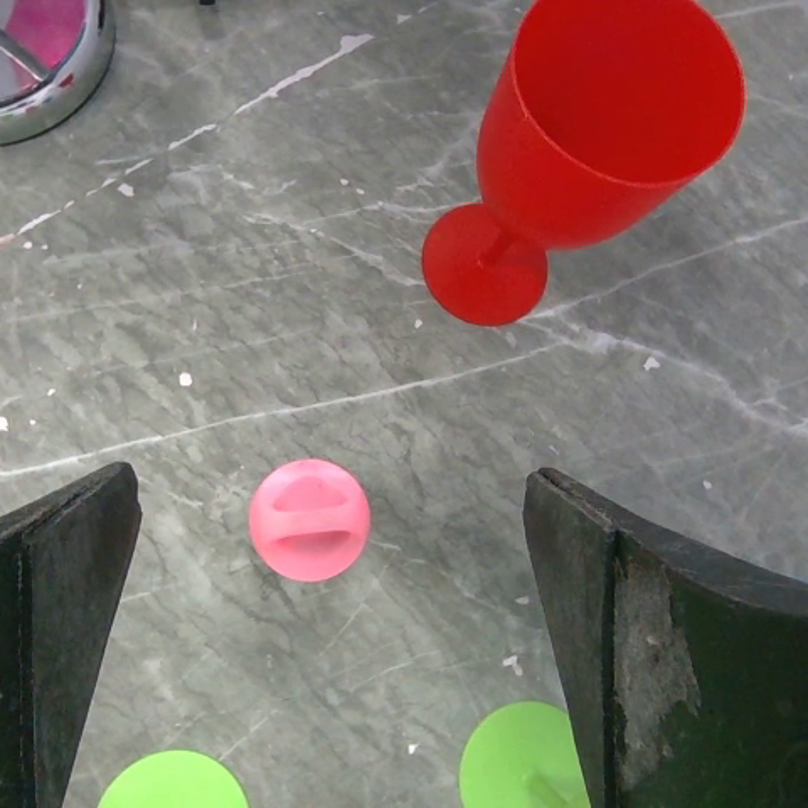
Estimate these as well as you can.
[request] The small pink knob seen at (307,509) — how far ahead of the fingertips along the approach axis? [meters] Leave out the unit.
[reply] 0.029
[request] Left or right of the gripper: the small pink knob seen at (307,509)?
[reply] left
